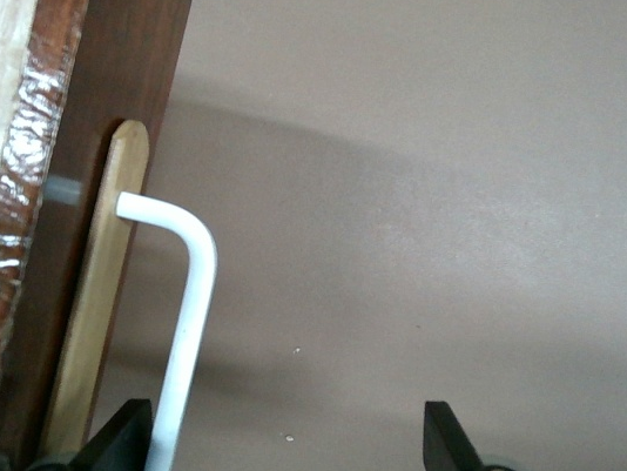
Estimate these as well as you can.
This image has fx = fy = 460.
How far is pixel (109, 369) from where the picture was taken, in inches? I'd say 10.7 in.
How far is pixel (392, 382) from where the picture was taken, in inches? I'd say 11.0 in.
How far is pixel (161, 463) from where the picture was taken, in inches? I'd say 5.2 in.
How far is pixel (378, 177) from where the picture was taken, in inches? I'd say 11.2 in.
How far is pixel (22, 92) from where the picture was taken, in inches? I'd say 4.2 in.
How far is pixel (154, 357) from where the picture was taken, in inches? I'd say 10.7 in.
